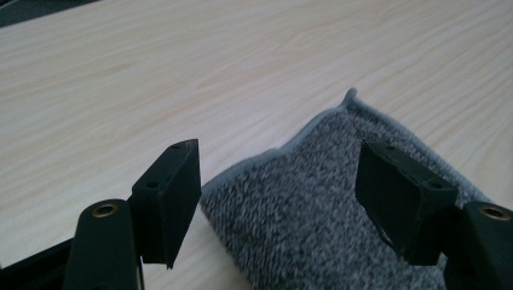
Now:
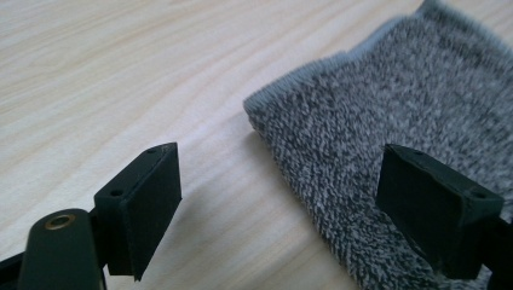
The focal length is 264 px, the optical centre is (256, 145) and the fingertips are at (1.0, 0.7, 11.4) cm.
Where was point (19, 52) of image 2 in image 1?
[84, 128]
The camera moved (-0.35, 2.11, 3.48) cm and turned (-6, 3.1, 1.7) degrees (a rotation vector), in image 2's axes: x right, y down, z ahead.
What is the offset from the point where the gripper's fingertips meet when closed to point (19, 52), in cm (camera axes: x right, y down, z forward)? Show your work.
Same point in image 1: (84, 128)
Lens distortion: small
With the camera's turn undone = (84, 128) rotated by (6, -3.1, -1.7) degrees = (60, 104)
Parallax in y = 104 − 52 = 52 px
Pixels from centre = 104 − 145 = -41 px
Depth = (focal length × move down − pixels from centre × move ahead) ÷ parallax = (264 × 2.11 − (-41) × 3.48) ÷ 52 = (557.04 − (-142.68)) ÷ 52 = 699.72 ÷ 52 = 13.5 cm
Right of the camera = (x − centre x) × depth ÷ focal length = (19 − 256) × 13.5 ÷ 264 = -12.1 cm
Down from the camera = (y − centre y) × depth ÷ focal length = (52 − 145) × 13.5 ÷ 264 = -4.8 cm
From the fingertips = (right, down, depth) − fingertips = (-12.1, -4.8, 13.5) − (1.0, 0.7, 11.4) = (-13.1, -5.5, 2.1) cm
Between the fingers? no
